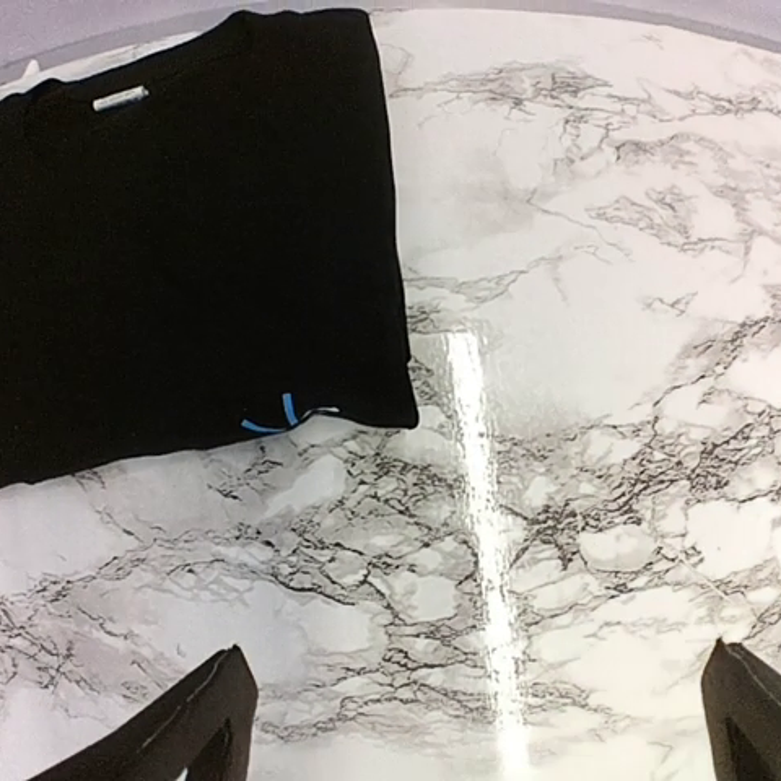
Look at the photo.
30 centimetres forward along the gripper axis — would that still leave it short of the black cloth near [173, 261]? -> No.
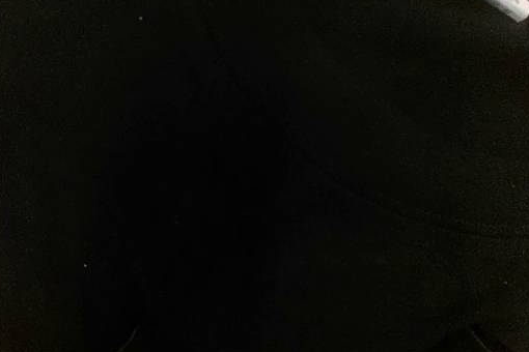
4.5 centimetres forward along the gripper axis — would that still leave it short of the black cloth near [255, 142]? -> No.
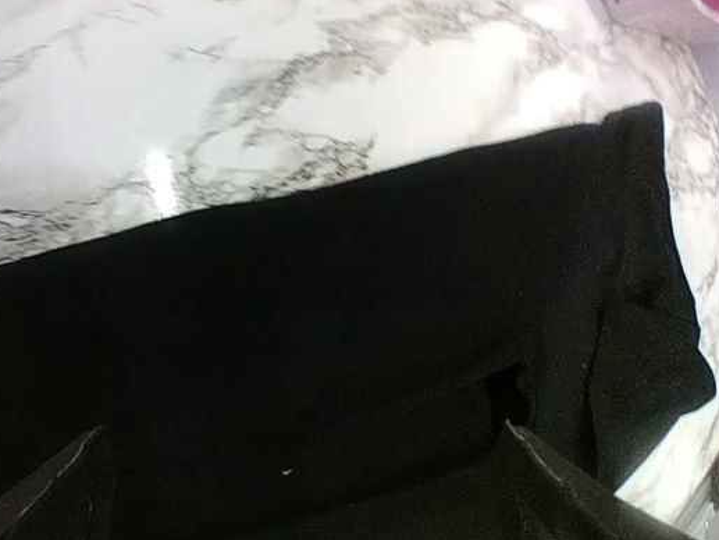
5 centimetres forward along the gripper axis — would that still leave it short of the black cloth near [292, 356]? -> Yes.
